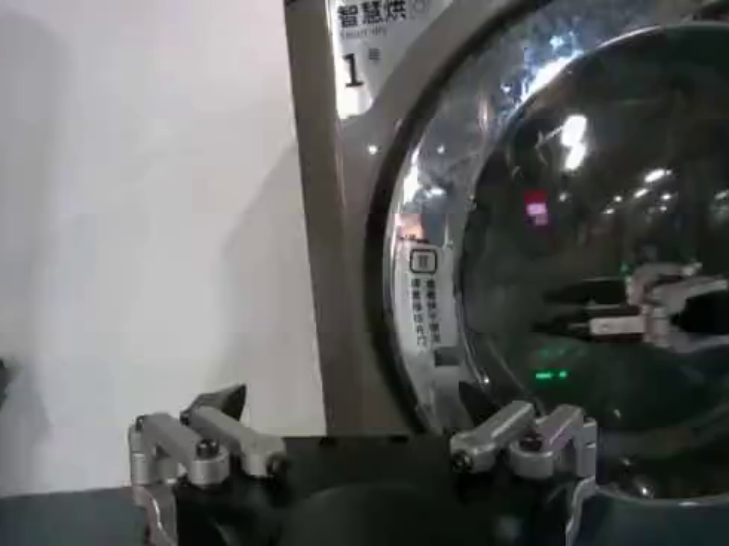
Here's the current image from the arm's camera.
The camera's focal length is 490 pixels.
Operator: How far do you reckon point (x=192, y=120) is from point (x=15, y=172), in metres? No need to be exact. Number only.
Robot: 0.5
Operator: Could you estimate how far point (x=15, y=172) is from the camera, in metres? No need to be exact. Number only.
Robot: 1.2
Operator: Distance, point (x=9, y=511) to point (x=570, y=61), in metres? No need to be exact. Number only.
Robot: 1.6
